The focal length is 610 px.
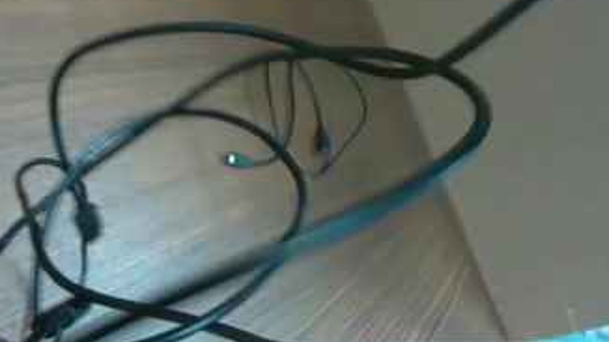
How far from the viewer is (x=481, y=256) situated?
1.035 metres

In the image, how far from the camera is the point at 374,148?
839 millimetres

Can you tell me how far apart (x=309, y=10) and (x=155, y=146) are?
0.399m

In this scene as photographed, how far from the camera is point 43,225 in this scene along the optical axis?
378mm

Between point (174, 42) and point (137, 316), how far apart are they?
257mm

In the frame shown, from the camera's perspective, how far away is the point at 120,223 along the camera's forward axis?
43.0 cm

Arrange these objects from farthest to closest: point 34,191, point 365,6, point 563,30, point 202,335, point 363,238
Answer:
point 365,6, point 563,30, point 363,238, point 202,335, point 34,191

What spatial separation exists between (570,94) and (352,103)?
34.4cm

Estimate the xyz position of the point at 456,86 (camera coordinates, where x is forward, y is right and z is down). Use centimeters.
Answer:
(101.2, 24.6, -13.8)

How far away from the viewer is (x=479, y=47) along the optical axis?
97.8cm

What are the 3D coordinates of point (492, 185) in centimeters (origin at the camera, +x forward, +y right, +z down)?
(100.5, 30.0, 2.4)

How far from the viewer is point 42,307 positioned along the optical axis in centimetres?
36.0

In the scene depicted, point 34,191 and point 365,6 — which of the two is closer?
point 34,191

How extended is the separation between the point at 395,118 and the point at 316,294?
0.406m

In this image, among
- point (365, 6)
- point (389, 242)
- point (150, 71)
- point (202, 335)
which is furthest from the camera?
point (365, 6)

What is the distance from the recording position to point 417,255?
84.5 cm

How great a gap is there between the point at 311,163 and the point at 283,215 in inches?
3.91

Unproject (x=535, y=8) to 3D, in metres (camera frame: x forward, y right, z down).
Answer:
(0.929, 0.342, -0.243)

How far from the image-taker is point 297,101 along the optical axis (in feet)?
2.317

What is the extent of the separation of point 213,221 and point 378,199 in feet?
1.090

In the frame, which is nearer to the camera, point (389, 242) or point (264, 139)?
point (264, 139)

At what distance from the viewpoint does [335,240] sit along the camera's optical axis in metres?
0.675

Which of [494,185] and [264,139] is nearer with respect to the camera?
[264,139]
